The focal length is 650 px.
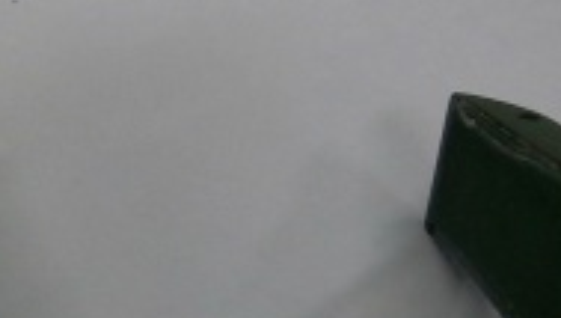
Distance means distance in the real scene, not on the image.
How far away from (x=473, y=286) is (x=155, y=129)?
0.057 metres

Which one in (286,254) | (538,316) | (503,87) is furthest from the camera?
(503,87)

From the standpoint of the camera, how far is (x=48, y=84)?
11.3 centimetres

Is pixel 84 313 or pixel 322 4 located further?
pixel 322 4

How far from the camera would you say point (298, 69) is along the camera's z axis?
126mm

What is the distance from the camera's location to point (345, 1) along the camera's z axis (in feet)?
0.456

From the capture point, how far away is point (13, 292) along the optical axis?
0.091 metres

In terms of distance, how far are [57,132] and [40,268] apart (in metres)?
0.026

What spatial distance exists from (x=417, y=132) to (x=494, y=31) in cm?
3.3

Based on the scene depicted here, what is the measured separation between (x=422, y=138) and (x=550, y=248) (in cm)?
4.5

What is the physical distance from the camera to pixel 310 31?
0.132m

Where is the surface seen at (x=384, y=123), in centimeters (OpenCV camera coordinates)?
(1.8, -0.7, 12.3)

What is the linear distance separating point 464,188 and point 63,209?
0.060 m

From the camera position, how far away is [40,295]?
3.62 inches

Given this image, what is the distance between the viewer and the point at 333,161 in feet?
0.380

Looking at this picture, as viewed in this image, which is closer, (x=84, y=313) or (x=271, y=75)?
(x=84, y=313)

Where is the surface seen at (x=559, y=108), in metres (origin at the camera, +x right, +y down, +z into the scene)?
(0.050, -0.009, 0.132)

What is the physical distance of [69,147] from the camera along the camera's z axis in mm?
107

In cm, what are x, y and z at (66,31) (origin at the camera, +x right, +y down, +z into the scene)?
(-4.2, -2.5, 12.1)

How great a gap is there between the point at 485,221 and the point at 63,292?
0.059m

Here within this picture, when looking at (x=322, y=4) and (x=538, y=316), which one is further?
(x=322, y=4)

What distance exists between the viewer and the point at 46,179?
103 mm

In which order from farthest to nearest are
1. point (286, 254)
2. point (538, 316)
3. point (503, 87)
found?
point (503, 87), point (286, 254), point (538, 316)
